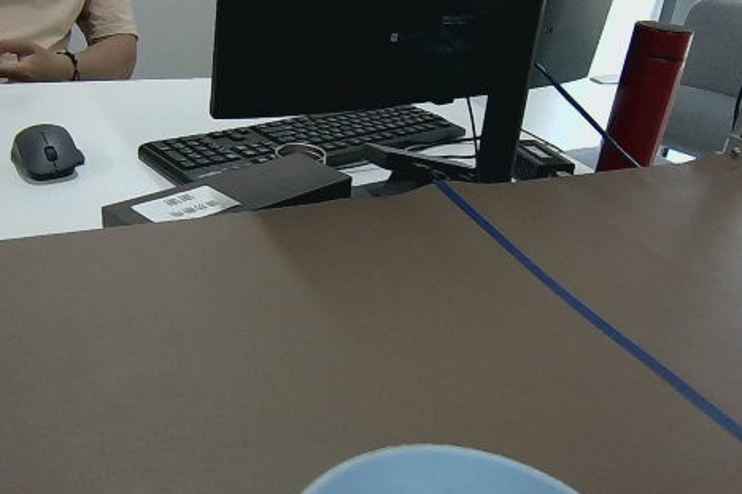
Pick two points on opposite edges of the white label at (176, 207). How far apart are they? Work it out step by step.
True size ~ 6.1 cm
Endpoints: (145, 215), (225, 195)
Size in the image = sqrt((225 - 145)**2 + (215 - 195)**2) = 82 px
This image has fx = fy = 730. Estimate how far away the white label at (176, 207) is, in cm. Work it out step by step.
Distance = focal length * true size / size in the image = 730 * 6.1 / 82 = 54.3 cm
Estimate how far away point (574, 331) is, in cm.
41.5
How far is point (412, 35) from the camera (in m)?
0.712
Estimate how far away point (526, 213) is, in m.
0.573
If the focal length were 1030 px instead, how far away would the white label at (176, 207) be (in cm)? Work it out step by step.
Distance = focal length * true size / size in the image = 1030 * 6.1 / 82 = 76.6 cm
